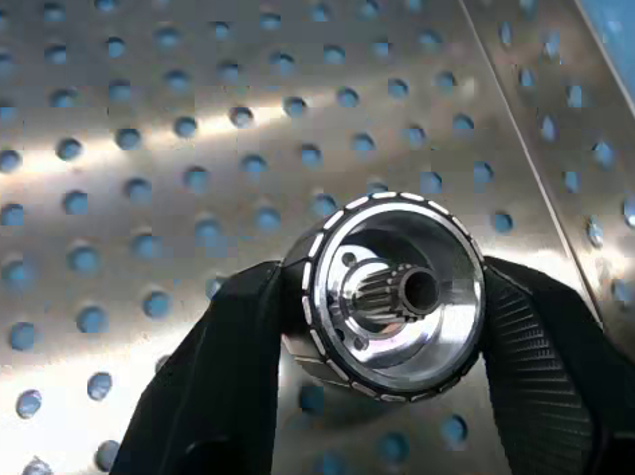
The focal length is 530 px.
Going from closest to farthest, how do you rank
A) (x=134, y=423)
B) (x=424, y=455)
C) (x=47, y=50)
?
1. (x=134, y=423)
2. (x=424, y=455)
3. (x=47, y=50)

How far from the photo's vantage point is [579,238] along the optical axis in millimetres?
148

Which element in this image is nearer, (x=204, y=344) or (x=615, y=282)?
(x=204, y=344)

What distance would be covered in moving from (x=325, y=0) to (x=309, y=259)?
0.370 feet

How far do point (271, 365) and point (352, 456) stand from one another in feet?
0.203

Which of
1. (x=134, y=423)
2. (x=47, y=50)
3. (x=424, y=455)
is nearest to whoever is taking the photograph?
(x=134, y=423)

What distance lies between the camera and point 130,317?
13.4 cm

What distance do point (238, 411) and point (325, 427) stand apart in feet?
0.229

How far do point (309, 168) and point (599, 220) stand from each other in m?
0.080

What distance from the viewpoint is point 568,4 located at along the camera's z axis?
14.6cm

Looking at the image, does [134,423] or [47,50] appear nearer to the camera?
[134,423]

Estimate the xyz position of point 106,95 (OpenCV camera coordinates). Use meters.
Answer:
(-0.061, -0.041, 0.152)

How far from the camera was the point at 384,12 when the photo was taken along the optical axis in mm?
168

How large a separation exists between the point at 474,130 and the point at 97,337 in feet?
0.391

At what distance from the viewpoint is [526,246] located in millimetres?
150

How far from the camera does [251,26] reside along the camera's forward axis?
164 millimetres

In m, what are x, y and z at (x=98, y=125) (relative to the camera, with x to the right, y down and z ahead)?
(-0.062, -0.032, 0.149)

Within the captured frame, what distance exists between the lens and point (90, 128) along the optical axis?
148 mm

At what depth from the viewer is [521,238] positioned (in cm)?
15.0

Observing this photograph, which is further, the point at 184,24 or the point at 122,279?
the point at 184,24

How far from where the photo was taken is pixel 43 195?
0.463 ft

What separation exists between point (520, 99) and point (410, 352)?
0.334ft

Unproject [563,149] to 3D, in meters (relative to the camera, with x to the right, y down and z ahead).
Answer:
(0.070, -0.025, 0.149)
